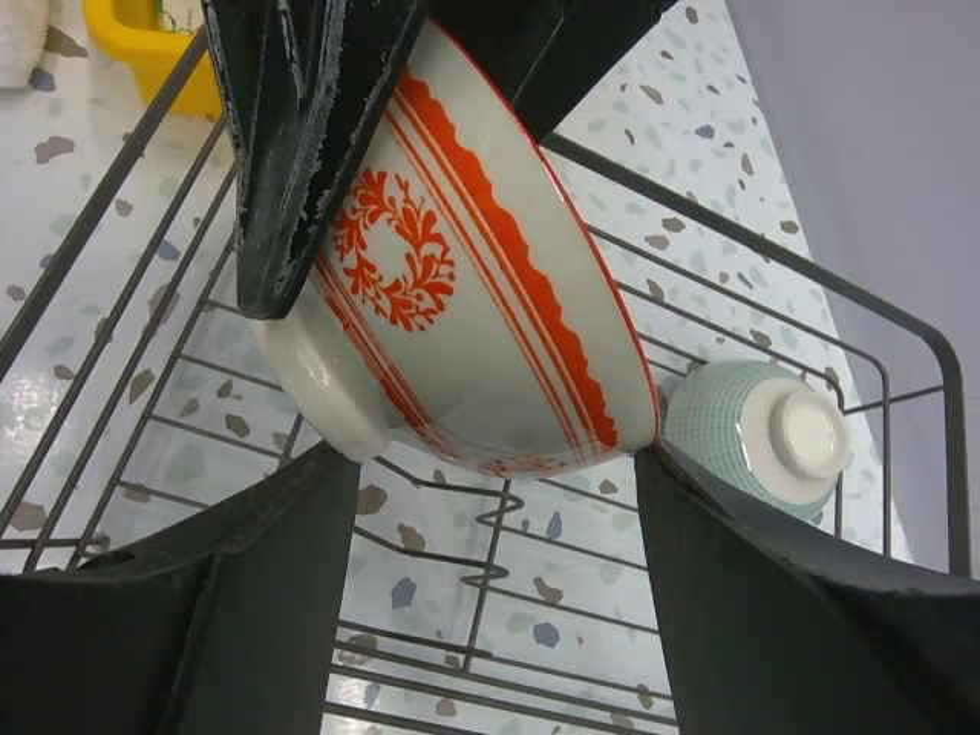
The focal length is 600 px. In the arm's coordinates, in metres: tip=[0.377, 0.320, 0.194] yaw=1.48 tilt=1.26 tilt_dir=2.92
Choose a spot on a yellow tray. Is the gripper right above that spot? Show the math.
Yellow tray: pixel (124, 29)
Where the gripper would land: (496, 449)
Error right in the picture: about -0.137 m
Error up in the picture: about 0.201 m
Picture right, in the arm's axes = (cos(yaw), sin(yaw)) = (cos(1.48), sin(1.48)) = (0.091, 0.996)
Picture up, in the arm's axes = (-sin(yaw), cos(yaw)) = (-0.996, 0.091)
Move = error right * picture right + error up * picture up = -0.137 * (0.091, 0.996) + 0.201 * (-0.996, 0.091) = (-0.213, -0.118) m
Target = tip + move = (0.377, 0.320) + (-0.213, -0.118) = (0.164, 0.202) m
Distance to move = sqrt((-0.213)^2 + (-0.118)^2) = 0.244 m
Lined up (within 0.02 m)? 0.244 >= 0.02, so no
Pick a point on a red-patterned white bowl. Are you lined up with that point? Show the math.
Red-patterned white bowl: pixel (457, 328)
Where the gripper would land: (496, 449)
Error right in the picture: about -0.027 m
Error up in the picture: about 0.007 m
Picture right, in the arm's axes = (cos(yaw), sin(yaw)) = (cos(1.48), sin(1.48)) = (0.091, 0.996)
Picture up, in the arm's axes = (-sin(yaw), cos(yaw)) = (-0.996, 0.091)
Move = error right * picture right + error up * picture up = -0.027 * (0.091, 0.996) + 0.007 * (-0.996, 0.091) = (-0.009, -0.026) m
Target = tip + move = (0.377, 0.320) + (-0.009, -0.026) = (0.368, 0.294) m
Distance to move = sqrt((-0.009)^2 + (-0.026)^2) = 0.028 m
Lined up (within 0.02 m)? 0.028 >= 0.02, so no
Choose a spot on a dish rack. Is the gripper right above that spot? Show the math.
Dish rack: pixel (447, 669)
Where the gripper would land: (496, 449)
Error right in the picture: about 0.044 m (measured parallel to the ground, though from here the point appears left of the landing spot)
Error up in the picture: about -0.068 m
Picture right, in the arm's axes = (cos(yaw), sin(yaw)) = (cos(1.48), sin(1.48)) = (0.091, 0.996)
Picture up, in the arm's axes = (-sin(yaw), cos(yaw)) = (-0.996, 0.091)
Move = error right * picture right + error up * picture up = 0.044 * (0.091, 0.996) + (-0.068) * (-0.996, 0.091) = (0.072, 0.038) m
Target = tip + move = (0.377, 0.320) + (0.072, 0.038) = (0.449, 0.358) m
Distance to move = sqrt(0.072^2 + 0.038^2) = 0.081 m
Lined up (within 0.02 m)? 0.081 >= 0.02, so no
